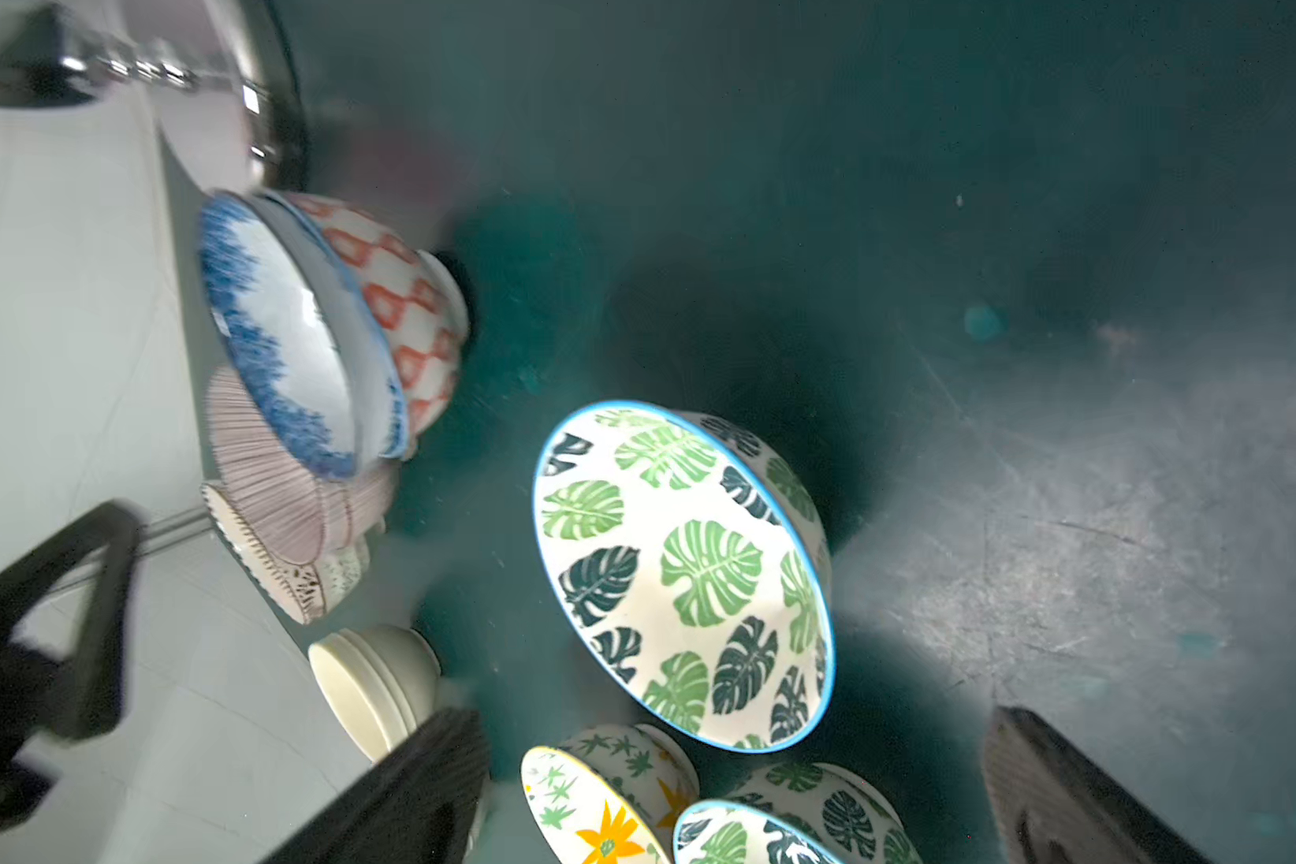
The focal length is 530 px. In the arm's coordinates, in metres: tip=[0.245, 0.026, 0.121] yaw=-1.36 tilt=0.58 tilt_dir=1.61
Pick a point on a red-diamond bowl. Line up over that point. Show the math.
Red-diamond bowl: pixel (418, 323)
Going straight down, the gripper lands at: (895, 491)
Gap right in the image ≈ -0.205 m
Gap up in the image ≈ 0.043 m
Image right, in the arm's axes = (cos(yaw), sin(yaw)) = (cos(-1.36), sin(-1.36)) = (0.209, -0.978)
Image up, in the arm's axes = (-sin(yaw), cos(yaw)) = (0.978, 0.209)
Move = gap right × image right + gap up × image up = -0.205 × (0.209, -0.978) + 0.043 × (0.978, 0.209) = (-0.001, 0.209) m
Goal = tip + move = (0.245, 0.026) + (-0.001, 0.209) = (0.244, 0.235) m
Distance to move = √((-0.001)² + 0.209²) = 0.209 m
Already lined up (within 0.02 m)? 0.209 ≥ 0.02, so no
